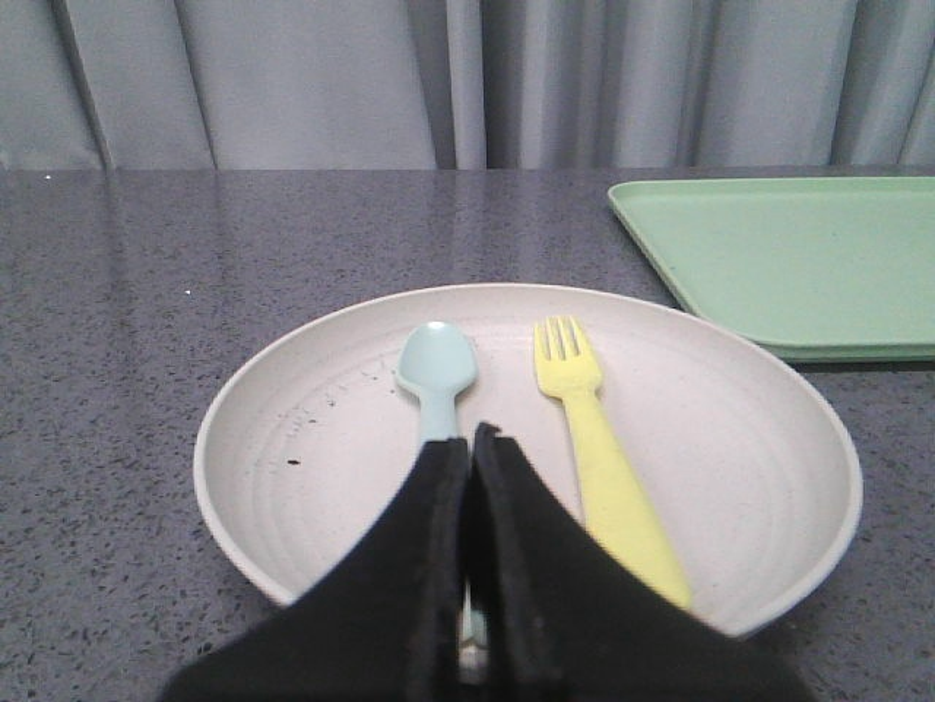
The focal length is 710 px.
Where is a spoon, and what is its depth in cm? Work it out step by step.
Pixel: (436, 369)
Edge pixels: (410, 391), (476, 366)
Span in pixels = √((476 - 410)² + (391 - 366)²) = 71 px
Physical span ≈ 3.0 cm
Depth = focal length · physical span / span in pixels = 710 · 3.0 / 71 = 30.0 cm
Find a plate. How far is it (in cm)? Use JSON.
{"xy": [745, 459], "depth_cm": 24.5}
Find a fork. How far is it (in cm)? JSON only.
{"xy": [621, 519], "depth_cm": 20.7}
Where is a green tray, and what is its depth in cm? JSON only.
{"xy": [815, 266], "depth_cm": 40.7}
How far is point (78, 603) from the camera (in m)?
0.19
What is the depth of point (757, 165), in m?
0.65
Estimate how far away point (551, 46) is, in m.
0.58
